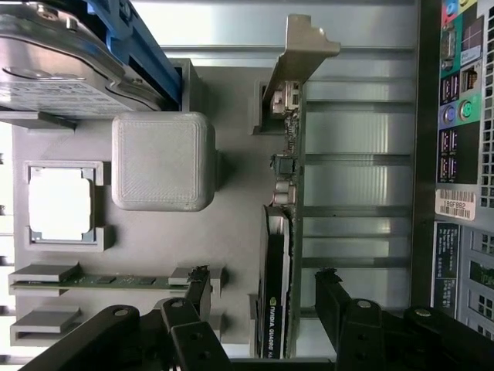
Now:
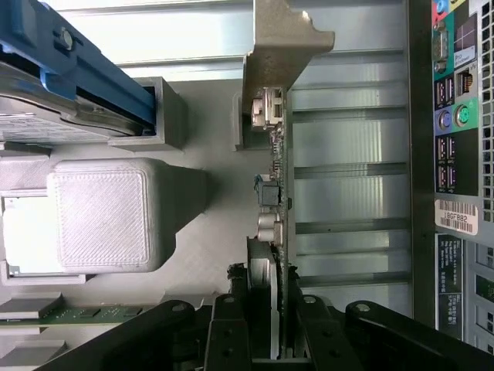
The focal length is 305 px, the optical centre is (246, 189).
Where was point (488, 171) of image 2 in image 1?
[487, 161]
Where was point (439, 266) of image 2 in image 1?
[437, 252]
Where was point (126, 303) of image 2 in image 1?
[139, 274]
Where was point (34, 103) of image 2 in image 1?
[92, 66]
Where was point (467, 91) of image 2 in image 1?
[471, 87]
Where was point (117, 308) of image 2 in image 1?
[131, 277]
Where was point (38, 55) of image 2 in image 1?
[110, 20]
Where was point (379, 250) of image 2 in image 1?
[380, 235]
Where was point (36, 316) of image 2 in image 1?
[56, 279]
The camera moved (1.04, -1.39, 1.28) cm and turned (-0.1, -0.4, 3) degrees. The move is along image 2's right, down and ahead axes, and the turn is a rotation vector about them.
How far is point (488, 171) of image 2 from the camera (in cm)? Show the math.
In image 1: (487, 161)
Lens distortion: small
Without the rotation = (487, 161) rotated by (0.1, 0.4, -3) degrees = (489, 148)
Parallax in y = 148 - 171 = -23 px
Pixels from centre = 148 - 189 = -41 px
Depth = (focal length · move down - pixels from centre · move ahead) / parallax = (305 · (-1.39) - (-41) · 1.28) / (-23) = (-423.95 - (-52.48)) / (-23) = -371.47 / (-23) = 16.2 cm
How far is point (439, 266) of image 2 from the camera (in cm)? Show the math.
In image 1: (437, 252)
Lens distortion: small
Without the rotation = (437, 252) rotated by (0.1, 0.4, -3) degrees = (443, 242)
Parallax in y = 242 - 266 = -24 px
Pixels from centre = 242 - 189 = 53 px
Depth = (focal length · move down - pixels from centre · move ahead) / parallax = (305 · (-1.39) - 53 · 1.28) / (-24) = (-423.95 - 67.84) / (-24) = -491.79 / (-24) = 20.5 cm
